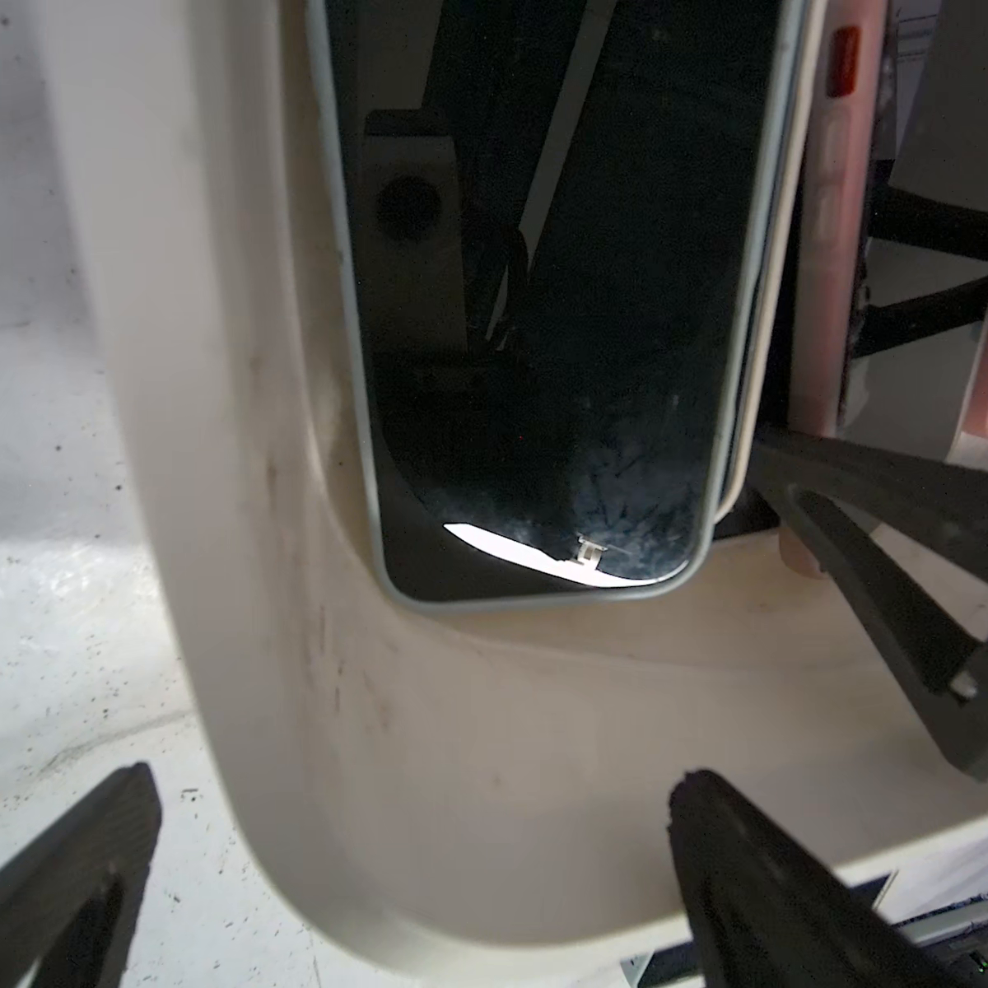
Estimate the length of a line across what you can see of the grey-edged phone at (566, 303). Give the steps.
Actual size ≈ 8.5 cm
Opposite edges: (343, 303), (775, 303)
Size in pixels = 775 - 343 = 432 px
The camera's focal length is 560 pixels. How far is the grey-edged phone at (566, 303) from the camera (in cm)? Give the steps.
Distance from the camera = focal length * actual size / size in pixels = 560 * 8.5 / 432 = 11.0 cm
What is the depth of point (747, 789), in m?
0.119
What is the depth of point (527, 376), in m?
0.109
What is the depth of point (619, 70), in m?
0.091
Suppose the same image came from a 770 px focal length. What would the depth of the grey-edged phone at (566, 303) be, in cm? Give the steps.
Distance from the camera = focal length * actual size / size in pixels = 770 * 8.5 / 432 = 15.2 cm
